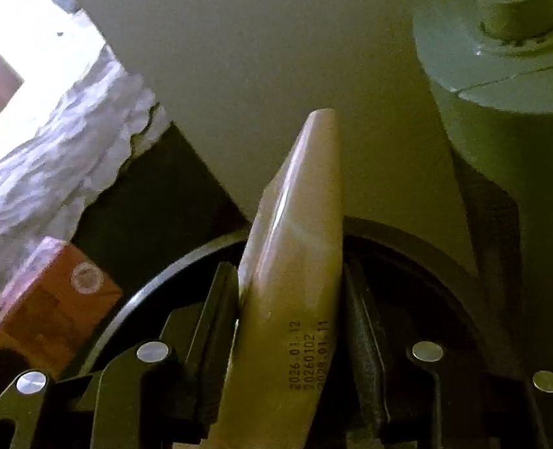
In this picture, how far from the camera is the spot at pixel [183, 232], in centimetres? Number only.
81.7
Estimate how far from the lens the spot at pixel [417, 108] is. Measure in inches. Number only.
13.8
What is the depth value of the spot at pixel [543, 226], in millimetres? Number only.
149
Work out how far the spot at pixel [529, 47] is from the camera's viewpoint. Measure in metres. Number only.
0.126
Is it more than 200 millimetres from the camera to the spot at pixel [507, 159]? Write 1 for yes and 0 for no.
0
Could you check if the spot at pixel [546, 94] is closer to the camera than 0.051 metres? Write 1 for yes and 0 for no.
0
